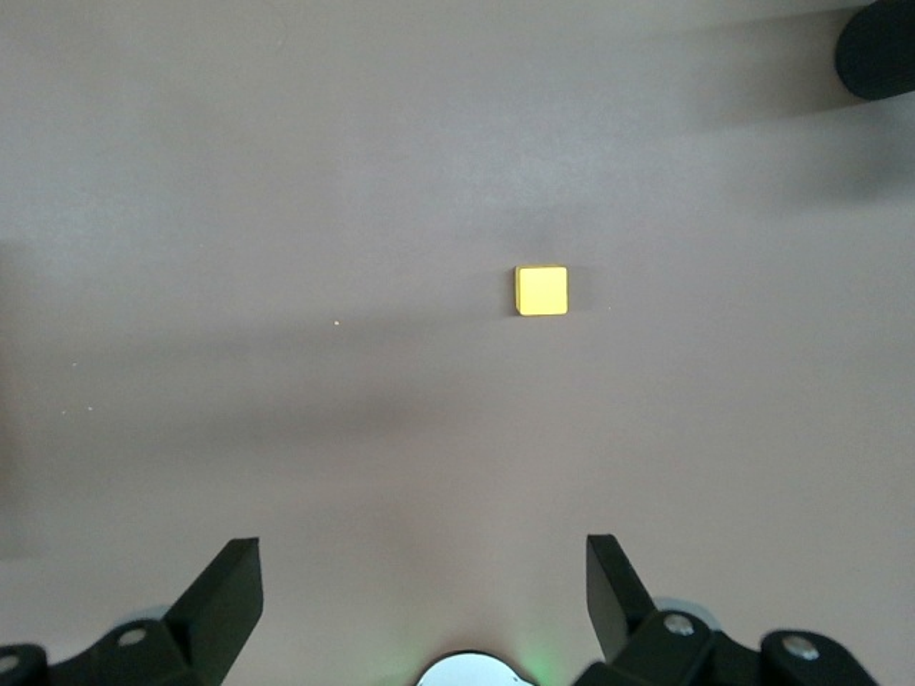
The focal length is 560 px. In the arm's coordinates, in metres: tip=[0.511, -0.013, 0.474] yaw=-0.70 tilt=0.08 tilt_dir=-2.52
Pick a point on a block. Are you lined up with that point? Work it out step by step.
Block: at (541, 285)
Where the gripper would land: (455, 318)
Error right in the image ≈ 0.091 m
Error up in the image ≈ 0.041 m
Image right, in the arm's axes = (cos(yaw), sin(yaw)) = (cos(-0.70), sin(-0.70)) = (0.765, -0.644)
Image up, in the arm's axes = (-sin(yaw), cos(yaw)) = (0.644, 0.765)
Move = error right × image right + error up × image up = 0.091 × (0.765, -0.644) + 0.041 × (0.644, 0.765) = (0.096, -0.027) m
Target = tip + move = (0.511, -0.013) + (0.096, -0.027) = (0.607, -0.040) m
Length of the move = √(0.096² + (-0.027)²) = 0.100 m
Lined up (within 0.02 m)? 0.100 ≥ 0.02, so no
